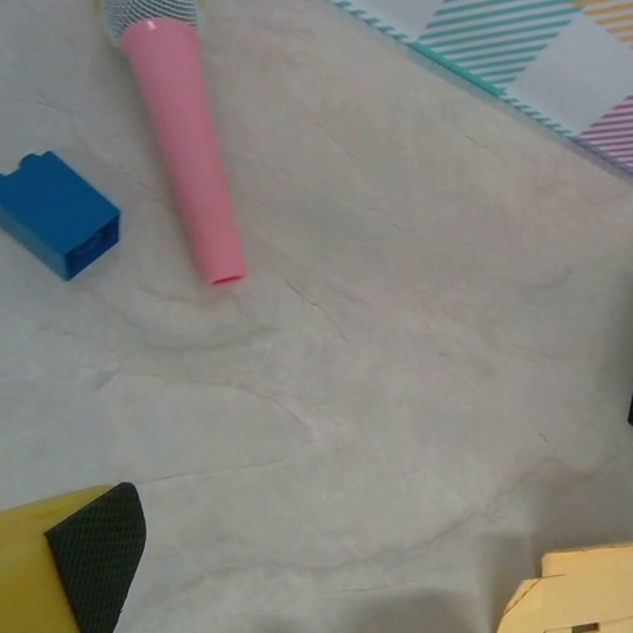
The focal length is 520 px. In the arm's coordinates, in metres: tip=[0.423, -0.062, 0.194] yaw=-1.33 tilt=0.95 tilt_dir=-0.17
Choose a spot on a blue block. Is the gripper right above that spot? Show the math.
Blue block: pixel (45, 205)
Going straight down, the gripper lands at: (208, 523)
Error right in the image ≈ -0.087 m
Error up in the image ≈ 0.122 m
Image right, in the arm's axes = (cos(yaw), sin(yaw)) = (cos(-1.33), sin(-1.33)) = (0.238, -0.971)
Image up, in the arm's axes = (-sin(yaw), cos(yaw)) = (0.971, 0.238)
Move = error right × image right + error up × image up = -0.087 × (0.238, -0.971) + 0.122 × (0.971, 0.238) = (0.098, 0.114) m
Target = tip + move = (0.423, -0.062) + (0.098, 0.114) = (0.521, 0.052) m
Distance to move = √(0.098² + 0.114²) = 0.150 m
Lined up (within 0.02 m)? 0.150 ≥ 0.02, so no
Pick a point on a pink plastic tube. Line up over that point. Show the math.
Pink plastic tube: pixel (158, 46)
Going straight down, the gripper lands at: (208, 523)
Error right in the image ≈ -0.059 m
Error up in the image ≈ 0.216 m
Image right, in the arm's axes = (cos(yaw), sin(yaw)) = (cos(-1.33), sin(-1.33)) = (0.238, -0.971)
Image up, in the arm's axes = (-sin(yaw), cos(yaw)) = (0.971, 0.238)
Move = error right × image right + error up × image up = -0.059 × (0.238, -0.971) + 0.216 × (0.971, 0.238) = (0.196, 0.109) m
Target = tip + move = (0.423, -0.062) + (0.196, 0.109) = (0.619, 0.047) m
Distance to move = √(0.196² + 0.109²) = 0.224 m
Lined up before moving (within 0.02 m)? 0.224 ≥ 0.02, so no
